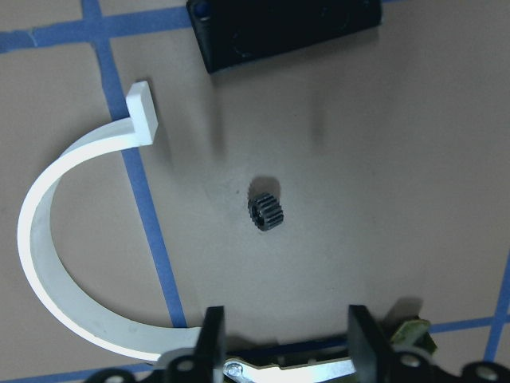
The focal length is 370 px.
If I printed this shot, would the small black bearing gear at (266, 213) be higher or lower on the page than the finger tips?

In the shot, the small black bearing gear at (266, 213) appears higher than the finger tips.

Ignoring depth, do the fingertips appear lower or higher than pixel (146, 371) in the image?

The fingertips are higher in the image.

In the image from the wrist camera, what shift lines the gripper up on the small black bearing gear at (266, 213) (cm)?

The end effector points straight at the small black bearing gear at (266, 213) after shifting 0.7 centimetres to the left and 3.9 centimetres up.

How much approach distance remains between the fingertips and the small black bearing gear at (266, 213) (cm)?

Moving straight along its axis, the tool tip reaches the level of the small black bearing gear at (266, 213) after 6.2 centimetres.

